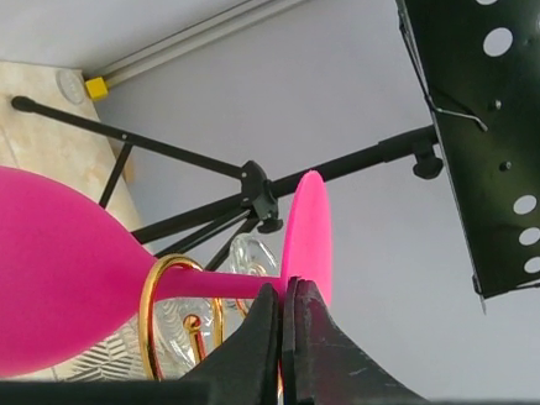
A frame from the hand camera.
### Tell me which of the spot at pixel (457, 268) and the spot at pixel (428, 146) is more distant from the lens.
The spot at pixel (457, 268).

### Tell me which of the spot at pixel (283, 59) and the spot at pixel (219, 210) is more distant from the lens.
The spot at pixel (283, 59).

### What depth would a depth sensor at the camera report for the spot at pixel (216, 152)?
~85.4 centimetres.

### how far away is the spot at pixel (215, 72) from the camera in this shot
~83.3 centimetres.

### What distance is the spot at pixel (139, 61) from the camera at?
~84.1 centimetres.

